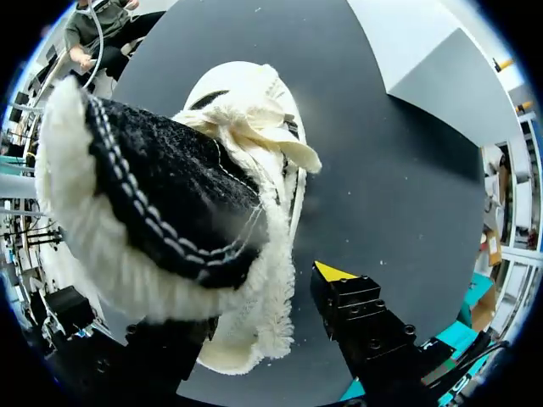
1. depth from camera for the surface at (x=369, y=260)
~5.9 inches
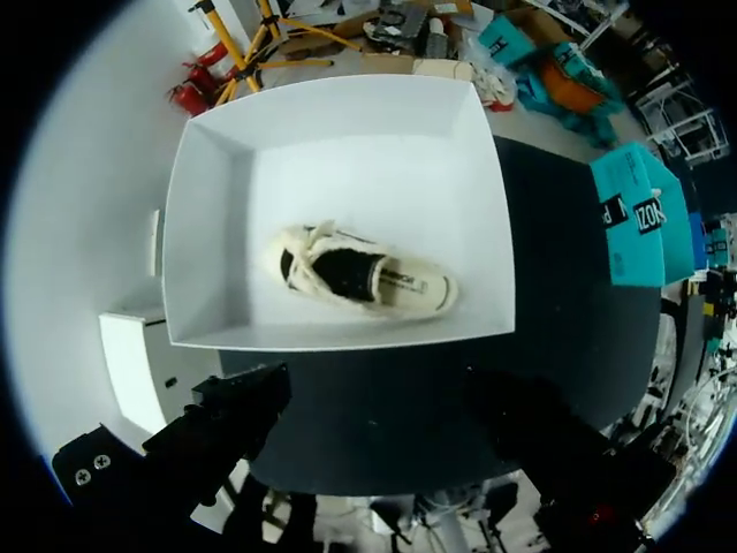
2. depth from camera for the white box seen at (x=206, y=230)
~11.3 inches
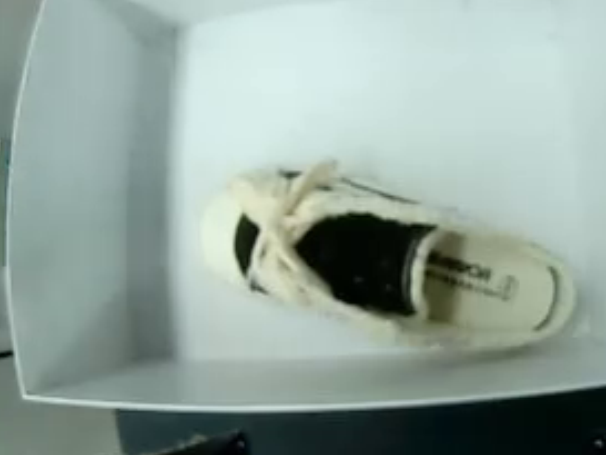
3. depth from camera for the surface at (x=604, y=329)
~10.3 inches
